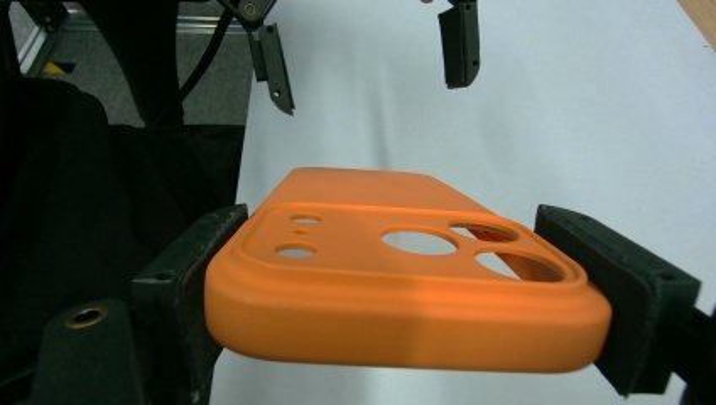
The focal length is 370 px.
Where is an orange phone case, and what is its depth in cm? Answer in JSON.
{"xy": [325, 297], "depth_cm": 5.6}
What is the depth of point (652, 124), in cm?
34.7
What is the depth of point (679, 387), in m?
0.231
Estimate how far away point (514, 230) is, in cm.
8.4
